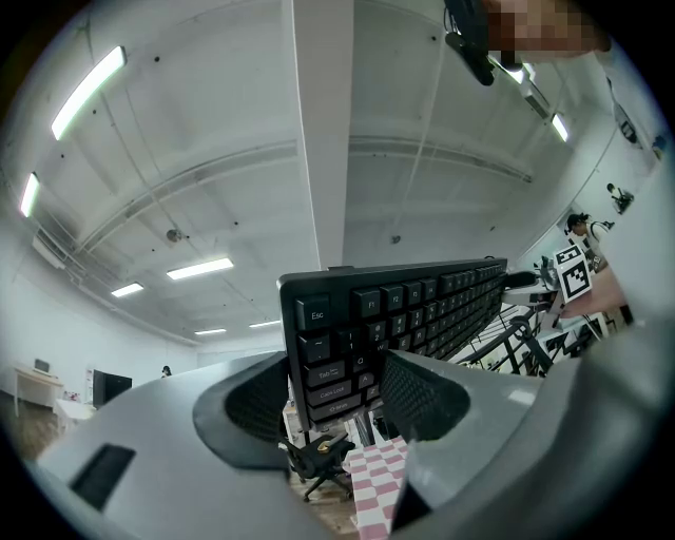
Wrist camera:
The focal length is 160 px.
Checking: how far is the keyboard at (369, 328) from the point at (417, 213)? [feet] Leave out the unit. 11.0
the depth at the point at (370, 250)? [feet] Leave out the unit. 11.3
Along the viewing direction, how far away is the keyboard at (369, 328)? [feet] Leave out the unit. 0.3
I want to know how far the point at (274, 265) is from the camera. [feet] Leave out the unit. 11.6
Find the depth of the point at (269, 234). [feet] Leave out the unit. 9.2
